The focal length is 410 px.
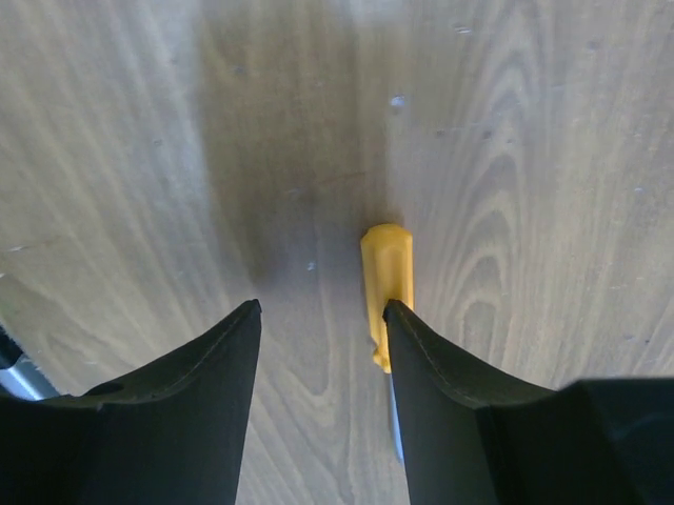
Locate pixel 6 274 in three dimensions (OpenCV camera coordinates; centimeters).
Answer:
(-11.8, 0.7, 14.5)

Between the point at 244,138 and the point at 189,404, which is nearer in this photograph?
the point at 189,404

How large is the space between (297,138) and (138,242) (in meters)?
0.067

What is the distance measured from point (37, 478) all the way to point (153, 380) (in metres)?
0.035

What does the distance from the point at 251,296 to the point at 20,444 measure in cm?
11.8

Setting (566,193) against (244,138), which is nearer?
(244,138)

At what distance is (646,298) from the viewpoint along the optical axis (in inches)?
7.10

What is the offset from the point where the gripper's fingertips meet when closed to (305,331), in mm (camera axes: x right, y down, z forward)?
(-8, 13, 26)

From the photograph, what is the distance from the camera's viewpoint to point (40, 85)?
0.359 feet

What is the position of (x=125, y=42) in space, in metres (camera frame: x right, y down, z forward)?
(-0.055, -0.054, 0.105)

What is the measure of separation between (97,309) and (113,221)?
0.044m

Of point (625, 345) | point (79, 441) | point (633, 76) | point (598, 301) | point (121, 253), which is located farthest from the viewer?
point (625, 345)

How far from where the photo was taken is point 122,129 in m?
0.118

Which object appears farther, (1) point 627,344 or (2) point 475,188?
(1) point 627,344

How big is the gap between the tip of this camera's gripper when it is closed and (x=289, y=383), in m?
0.065

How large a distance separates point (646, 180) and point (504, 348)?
91 mm

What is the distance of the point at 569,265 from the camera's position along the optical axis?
165 millimetres

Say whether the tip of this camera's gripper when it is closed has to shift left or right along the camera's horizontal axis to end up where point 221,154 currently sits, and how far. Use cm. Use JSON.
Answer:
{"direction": "left", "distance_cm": 3.0}

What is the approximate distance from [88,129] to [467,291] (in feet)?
0.471

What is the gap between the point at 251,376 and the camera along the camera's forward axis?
5.05 inches

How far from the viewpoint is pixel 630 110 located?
12.7 cm

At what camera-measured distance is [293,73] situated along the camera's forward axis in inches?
4.44

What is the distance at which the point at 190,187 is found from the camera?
131 millimetres

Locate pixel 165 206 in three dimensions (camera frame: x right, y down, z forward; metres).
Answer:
(-0.057, -0.016, 0.134)

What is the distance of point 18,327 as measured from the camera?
16.0 cm

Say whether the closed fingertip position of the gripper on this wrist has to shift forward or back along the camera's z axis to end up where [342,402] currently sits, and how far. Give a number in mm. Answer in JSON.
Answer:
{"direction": "forward", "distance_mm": 59}

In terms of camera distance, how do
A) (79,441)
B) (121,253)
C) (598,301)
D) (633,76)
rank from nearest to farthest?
(79,441)
(633,76)
(121,253)
(598,301)
